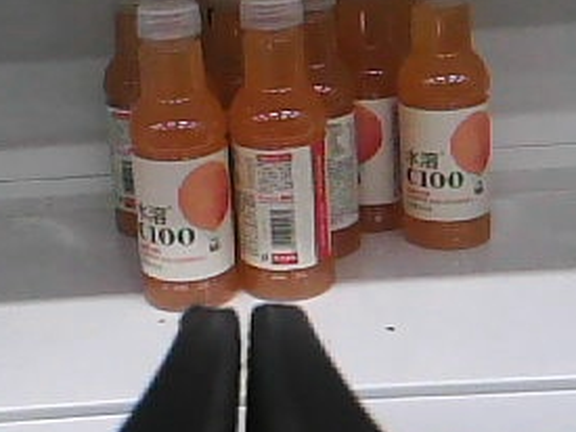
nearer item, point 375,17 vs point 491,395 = Point 491,395.
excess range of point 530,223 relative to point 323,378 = 68.4 cm.
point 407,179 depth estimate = 74.6 cm.
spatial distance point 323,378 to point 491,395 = 49.5 cm.
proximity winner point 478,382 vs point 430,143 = Point 478,382.
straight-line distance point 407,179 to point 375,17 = 11.8 cm.
